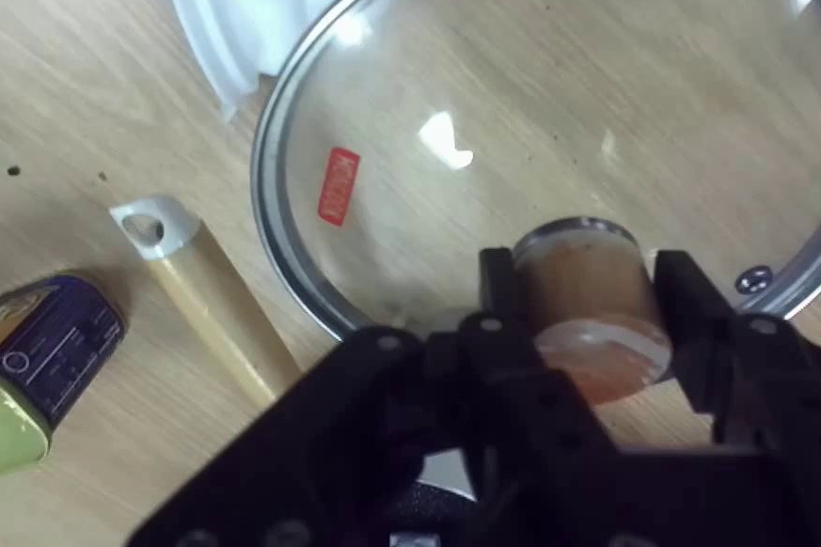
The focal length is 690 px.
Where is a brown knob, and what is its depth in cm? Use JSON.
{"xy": [588, 293], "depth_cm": 15.4}
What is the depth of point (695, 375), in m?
0.14
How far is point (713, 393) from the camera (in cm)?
13.7
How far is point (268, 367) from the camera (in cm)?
28.2
